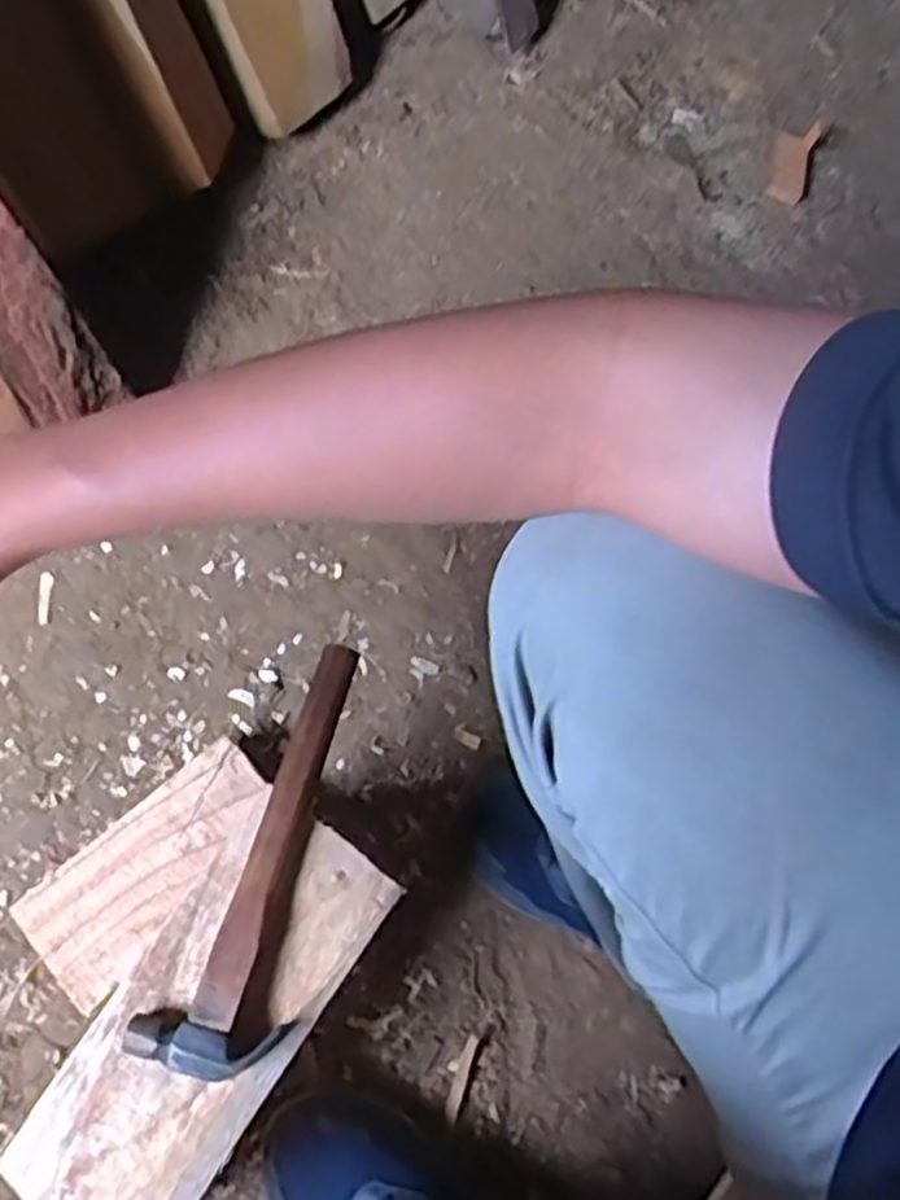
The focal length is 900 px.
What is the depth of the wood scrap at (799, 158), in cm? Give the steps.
Edge pixels: (821, 120), (789, 206)
Real size parallel to the image plane ~ 9.0 cm
Size in pixels = sqrt((821 - 789)**2 + (206 - 120)**2) = 92 px
Distance = focal length * real size / size in pixels = 900 * 9.0 / 92 = 88.0 cm
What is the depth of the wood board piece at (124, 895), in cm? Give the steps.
Edge pixels: (44, 964), (269, 785)
Real size parallel to the image plane ~ 21.9 cm
Size in pixels = sqrt((269 - 44)**2 + (964 - 785)**2) = 288 px
Distance = focal length * real size / size in pixels = 900 * 21.9 / 288 = 68.4 cm
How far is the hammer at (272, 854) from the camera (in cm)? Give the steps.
Edge pixels: (356, 650), (140, 1059)
Real size parallel to the image plane ~ 29.8 cm
Size in pixels = sqrt((356 - 140)**2 + (1059 - 650)**2) = 463 px
Distance = focal length * real size / size in pixels = 900 * 29.8 / 463 = 57.9 cm
